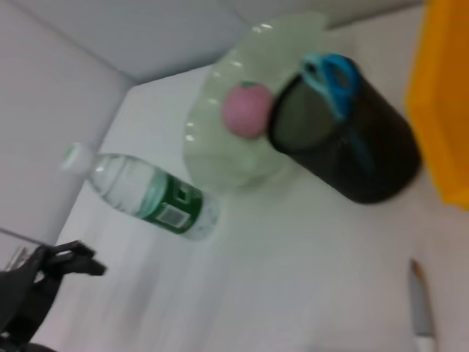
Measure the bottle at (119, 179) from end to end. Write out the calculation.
True size ≈ 18.0 cm
Edge pixels: (65, 155), (215, 223)
Size in pixels = sqrt((215 - 65)^2 + (223 - 155)^2) = 165 px
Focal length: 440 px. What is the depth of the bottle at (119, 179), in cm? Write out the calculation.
Depth = focal length * true size / size in pixels = 440 * 18.0 / 165 = 48.0 cm
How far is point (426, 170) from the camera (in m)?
0.352
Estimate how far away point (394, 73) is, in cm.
42.2
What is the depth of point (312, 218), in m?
0.414
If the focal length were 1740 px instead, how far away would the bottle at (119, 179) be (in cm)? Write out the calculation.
Depth = focal length * true size / size in pixels = 1740 * 18.0 / 165 = 189.8 cm
